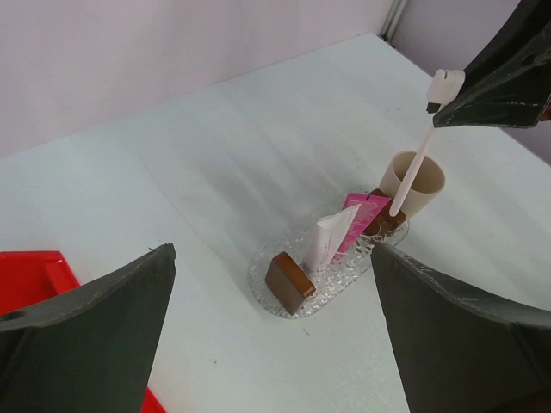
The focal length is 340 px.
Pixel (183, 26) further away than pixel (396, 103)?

No

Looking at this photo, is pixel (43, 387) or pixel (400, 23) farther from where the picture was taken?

Comparing how far pixel (43, 387) and pixel (400, 23) are from the camera, the farther is pixel (400, 23).

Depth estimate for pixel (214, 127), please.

The camera is separated from pixel (214, 127) by 59.4 centimetres.

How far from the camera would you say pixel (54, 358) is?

Seen from the camera, pixel (54, 358) lies at a depth of 7.1 centimetres.

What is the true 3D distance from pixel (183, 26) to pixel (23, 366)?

Pixel (23, 366) lies at a distance from pixel (183, 26) of about 57.0 centimetres.

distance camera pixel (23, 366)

From the viewpoint of this photo, pixel (23, 366) is 6.2 centimetres away.

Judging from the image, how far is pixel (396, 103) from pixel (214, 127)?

The distance from pixel (396, 103) to pixel (214, 127) is 39.0 centimetres.

